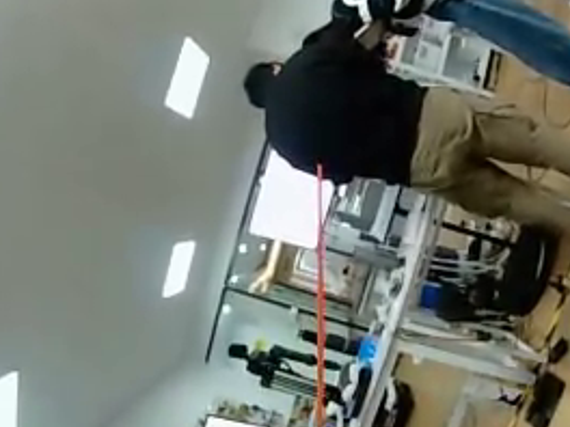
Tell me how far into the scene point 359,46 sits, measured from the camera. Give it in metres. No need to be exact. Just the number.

1.5

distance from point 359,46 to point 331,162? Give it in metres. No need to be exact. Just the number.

0.4

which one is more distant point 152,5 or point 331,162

point 152,5

